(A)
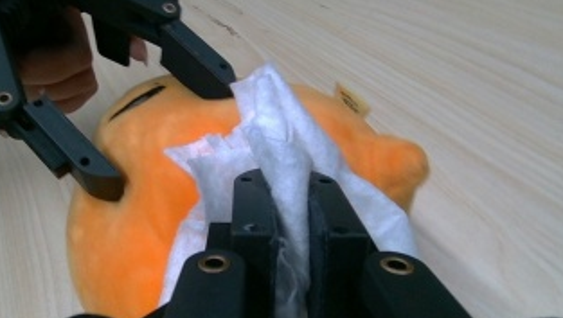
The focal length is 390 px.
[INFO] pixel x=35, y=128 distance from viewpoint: 0.126 meters
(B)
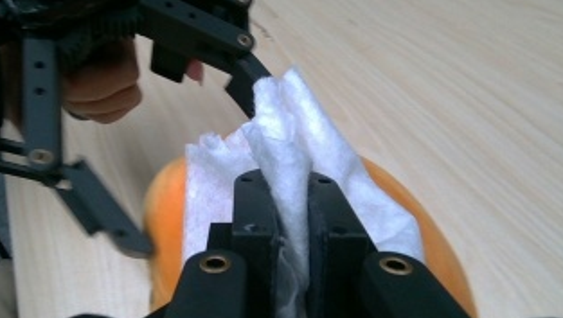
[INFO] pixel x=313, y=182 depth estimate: 0.099 meters
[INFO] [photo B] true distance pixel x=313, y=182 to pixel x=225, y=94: 0.256 meters
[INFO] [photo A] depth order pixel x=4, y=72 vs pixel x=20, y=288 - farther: Pixel x=20, y=288
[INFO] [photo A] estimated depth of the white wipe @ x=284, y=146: 0.101 meters
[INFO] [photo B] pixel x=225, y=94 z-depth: 0.341 meters
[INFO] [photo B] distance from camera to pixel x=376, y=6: 0.421 meters
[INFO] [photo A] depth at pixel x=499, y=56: 0.281 meters
